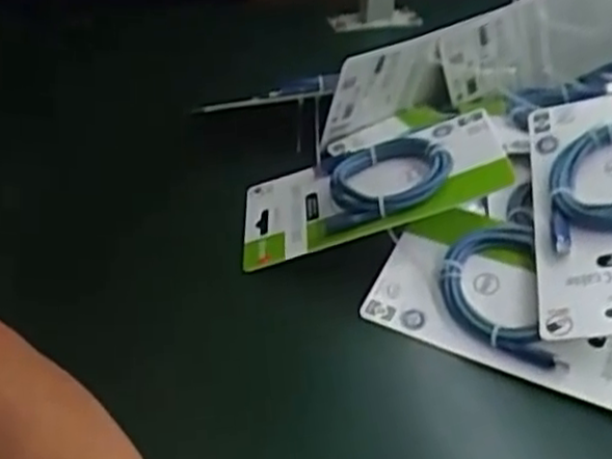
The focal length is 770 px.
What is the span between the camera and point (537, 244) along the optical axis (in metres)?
0.46

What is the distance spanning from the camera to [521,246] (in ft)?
1.56

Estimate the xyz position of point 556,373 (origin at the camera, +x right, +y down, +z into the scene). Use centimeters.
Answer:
(13.6, 7.8, 42.2)

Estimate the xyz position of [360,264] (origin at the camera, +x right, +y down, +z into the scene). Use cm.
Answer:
(3.3, 2.2, 47.8)

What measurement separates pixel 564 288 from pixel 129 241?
355 millimetres

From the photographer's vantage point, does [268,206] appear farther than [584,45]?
No

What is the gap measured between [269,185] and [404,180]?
11.2cm

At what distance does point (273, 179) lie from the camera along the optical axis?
57.2cm

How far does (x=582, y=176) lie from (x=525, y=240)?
0.175 ft

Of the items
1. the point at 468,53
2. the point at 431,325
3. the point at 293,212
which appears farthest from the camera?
the point at 468,53

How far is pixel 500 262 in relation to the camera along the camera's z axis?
47.3cm

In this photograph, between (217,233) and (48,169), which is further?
(217,233)

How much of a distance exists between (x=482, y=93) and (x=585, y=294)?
0.25 meters

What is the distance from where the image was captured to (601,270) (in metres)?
0.43

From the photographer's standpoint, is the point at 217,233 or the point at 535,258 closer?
the point at 535,258

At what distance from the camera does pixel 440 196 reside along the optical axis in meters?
0.48

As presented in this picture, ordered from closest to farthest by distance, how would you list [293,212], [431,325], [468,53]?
[431,325]
[293,212]
[468,53]

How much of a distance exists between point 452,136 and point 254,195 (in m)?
0.15

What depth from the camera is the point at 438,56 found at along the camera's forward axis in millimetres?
595

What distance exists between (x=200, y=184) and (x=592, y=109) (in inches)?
11.01

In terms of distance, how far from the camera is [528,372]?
0.43 m

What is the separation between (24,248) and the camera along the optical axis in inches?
25.14

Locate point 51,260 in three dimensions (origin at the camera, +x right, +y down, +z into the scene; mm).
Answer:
(-216, 26, 652)
